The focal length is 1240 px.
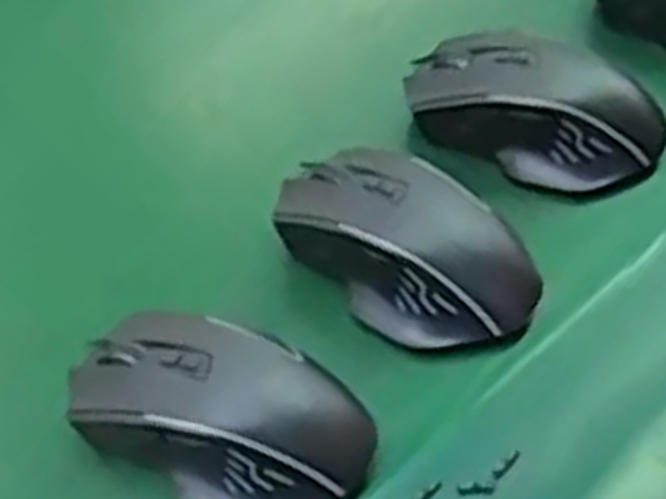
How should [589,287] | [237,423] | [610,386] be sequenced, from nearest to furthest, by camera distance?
1. [237,423]
2. [610,386]
3. [589,287]

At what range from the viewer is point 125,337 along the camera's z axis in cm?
48.0

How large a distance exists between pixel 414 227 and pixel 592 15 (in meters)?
0.21

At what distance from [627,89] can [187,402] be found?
24.9 cm

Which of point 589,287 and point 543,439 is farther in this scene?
point 589,287

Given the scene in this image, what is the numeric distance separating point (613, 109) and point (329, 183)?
13.1cm

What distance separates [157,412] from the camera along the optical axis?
441mm

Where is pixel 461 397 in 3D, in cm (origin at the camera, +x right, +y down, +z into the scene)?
(4.9, 5.7, 47.7)

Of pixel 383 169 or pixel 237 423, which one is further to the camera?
pixel 383 169

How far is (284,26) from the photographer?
0.67 metres

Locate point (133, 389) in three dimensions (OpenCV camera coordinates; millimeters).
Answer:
(-73, 51, 451)

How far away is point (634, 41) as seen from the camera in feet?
2.04

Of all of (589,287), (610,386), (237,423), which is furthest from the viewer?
(589,287)

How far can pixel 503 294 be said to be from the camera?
49.8 cm

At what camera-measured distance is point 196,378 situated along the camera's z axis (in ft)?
1.47

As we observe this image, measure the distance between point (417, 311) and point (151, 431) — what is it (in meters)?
0.12

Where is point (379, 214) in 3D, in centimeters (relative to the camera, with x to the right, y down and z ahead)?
(1.9, -1.4, 49.8)

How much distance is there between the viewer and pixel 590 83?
54.9 centimetres

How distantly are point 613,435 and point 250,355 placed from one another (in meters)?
0.14

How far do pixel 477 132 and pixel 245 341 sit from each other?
16.8 centimetres

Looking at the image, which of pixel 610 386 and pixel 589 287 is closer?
pixel 610 386

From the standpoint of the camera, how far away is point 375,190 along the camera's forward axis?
1.674ft

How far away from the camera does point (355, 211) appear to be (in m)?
0.50
